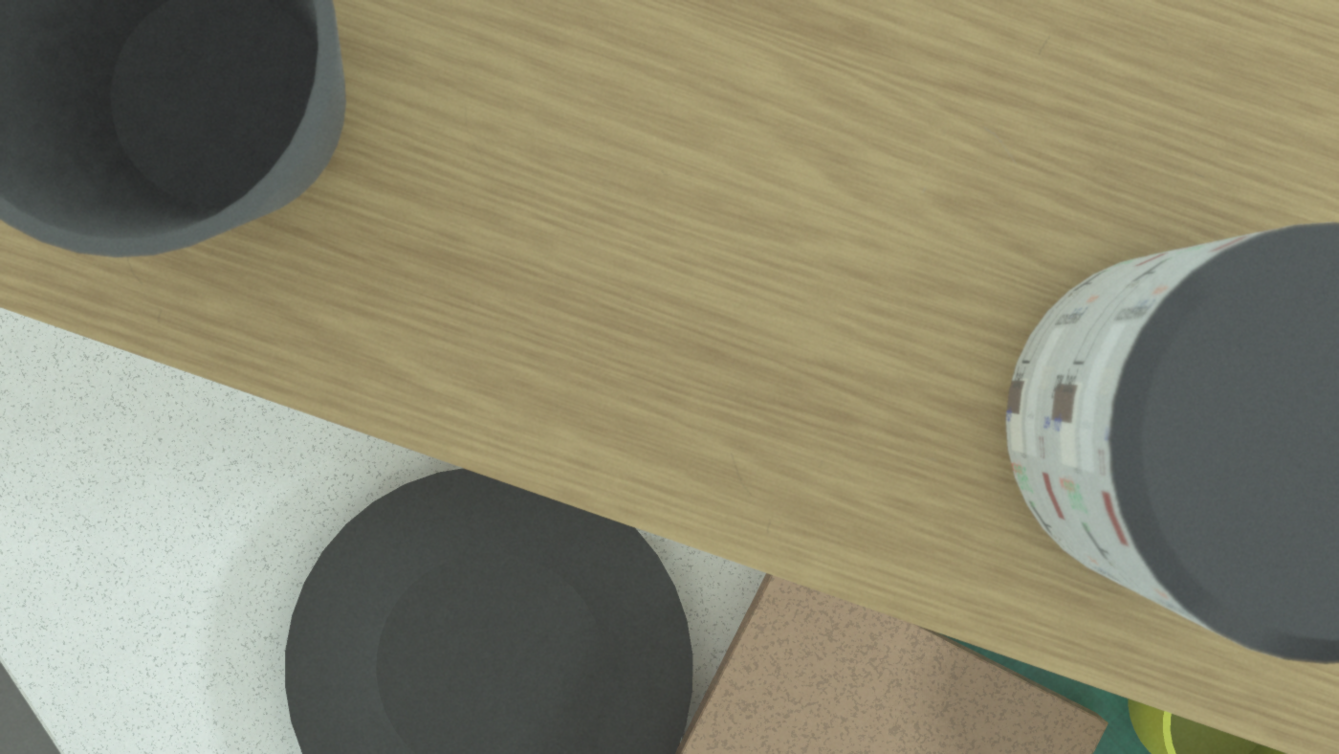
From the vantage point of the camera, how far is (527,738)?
1.073 m

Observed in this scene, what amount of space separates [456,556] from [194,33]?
24.02 inches

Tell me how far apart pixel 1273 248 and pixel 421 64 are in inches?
7.42

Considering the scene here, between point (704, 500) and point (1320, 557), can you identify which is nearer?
point (1320, 557)

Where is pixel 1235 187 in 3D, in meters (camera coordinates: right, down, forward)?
(0.112, -0.037, 0.484)

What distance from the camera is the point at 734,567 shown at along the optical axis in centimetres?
107.7

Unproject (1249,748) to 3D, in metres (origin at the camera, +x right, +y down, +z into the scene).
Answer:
(0.254, 0.163, 1.073)

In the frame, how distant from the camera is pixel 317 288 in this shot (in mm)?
484

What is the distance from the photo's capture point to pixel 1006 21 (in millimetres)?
484

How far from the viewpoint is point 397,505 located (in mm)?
1062

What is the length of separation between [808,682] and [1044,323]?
592 mm

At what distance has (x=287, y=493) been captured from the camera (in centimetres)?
107.7

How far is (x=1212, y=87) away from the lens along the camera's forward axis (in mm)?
484

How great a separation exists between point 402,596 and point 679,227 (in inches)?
24.16

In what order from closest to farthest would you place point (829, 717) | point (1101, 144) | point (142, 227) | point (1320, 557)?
point (1320, 557) < point (142, 227) < point (1101, 144) < point (829, 717)

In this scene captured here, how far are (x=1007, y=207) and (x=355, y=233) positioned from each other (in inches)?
5.08

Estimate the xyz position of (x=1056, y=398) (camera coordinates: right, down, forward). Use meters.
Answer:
(0.066, 0.004, 0.420)

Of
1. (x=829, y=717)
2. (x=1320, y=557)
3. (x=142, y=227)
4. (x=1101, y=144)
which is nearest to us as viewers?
(x=1320, y=557)

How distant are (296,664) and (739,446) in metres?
0.614

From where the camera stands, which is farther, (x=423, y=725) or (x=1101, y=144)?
(x=423, y=725)

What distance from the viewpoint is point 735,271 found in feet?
1.589

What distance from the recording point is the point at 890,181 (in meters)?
0.484
